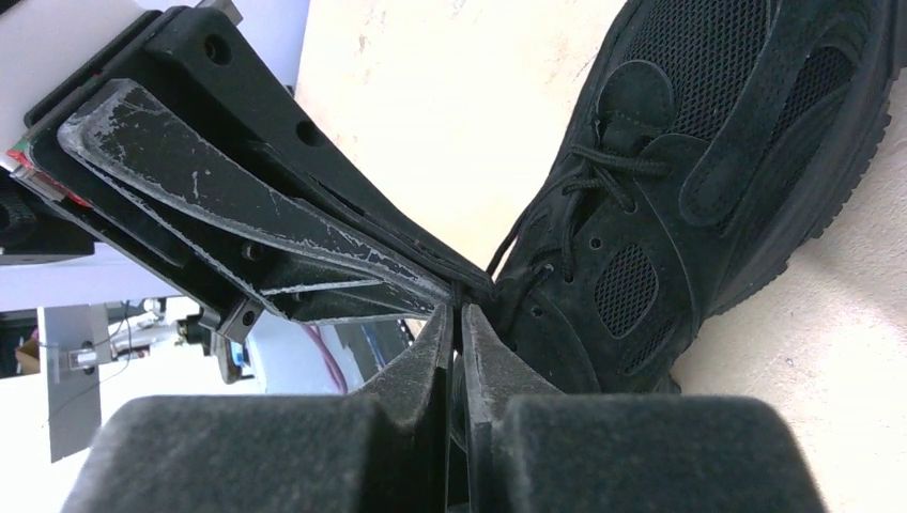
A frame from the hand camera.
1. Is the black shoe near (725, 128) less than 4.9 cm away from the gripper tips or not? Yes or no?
no
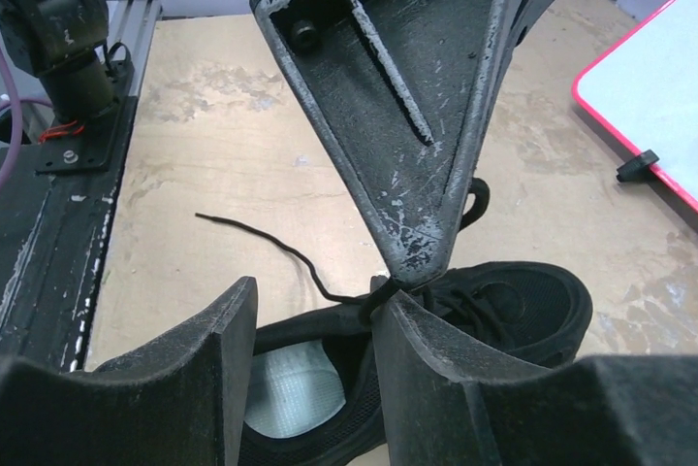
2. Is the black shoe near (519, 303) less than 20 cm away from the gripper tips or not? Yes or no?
yes
